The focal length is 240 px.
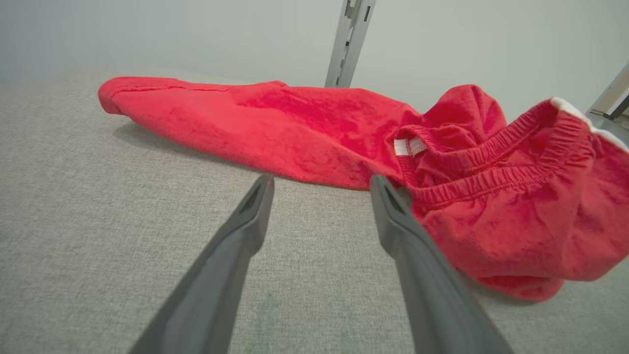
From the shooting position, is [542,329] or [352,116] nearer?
[542,329]

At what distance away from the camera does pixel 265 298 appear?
15.1cm

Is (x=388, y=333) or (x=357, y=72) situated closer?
(x=388, y=333)

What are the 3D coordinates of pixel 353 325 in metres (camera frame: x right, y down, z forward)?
(0.025, 0.099, 0.150)

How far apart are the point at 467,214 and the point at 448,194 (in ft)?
0.071

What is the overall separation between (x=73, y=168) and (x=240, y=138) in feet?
0.450

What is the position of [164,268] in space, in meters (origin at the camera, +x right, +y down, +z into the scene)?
(-0.096, 0.064, 0.151)

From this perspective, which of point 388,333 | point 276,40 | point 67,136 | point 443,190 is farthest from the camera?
point 276,40

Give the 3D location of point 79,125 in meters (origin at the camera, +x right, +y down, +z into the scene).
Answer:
(-0.236, -0.044, 0.230)

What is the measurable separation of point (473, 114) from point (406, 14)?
0.551m

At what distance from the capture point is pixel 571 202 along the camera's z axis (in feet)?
0.448

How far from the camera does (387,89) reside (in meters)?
0.734

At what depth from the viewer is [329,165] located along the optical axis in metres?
0.228

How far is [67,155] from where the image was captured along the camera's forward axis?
19.9 centimetres

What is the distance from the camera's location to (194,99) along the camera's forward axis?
0.235 meters

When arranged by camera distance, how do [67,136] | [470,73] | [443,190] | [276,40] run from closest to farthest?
[443,190] < [67,136] < [276,40] < [470,73]

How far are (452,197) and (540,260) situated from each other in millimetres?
63

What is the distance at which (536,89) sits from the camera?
0.779m

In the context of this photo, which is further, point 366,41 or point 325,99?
point 366,41

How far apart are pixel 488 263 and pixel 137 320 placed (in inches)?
8.43

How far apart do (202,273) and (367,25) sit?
70.9 cm

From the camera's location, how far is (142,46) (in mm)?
592

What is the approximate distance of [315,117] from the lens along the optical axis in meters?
0.282
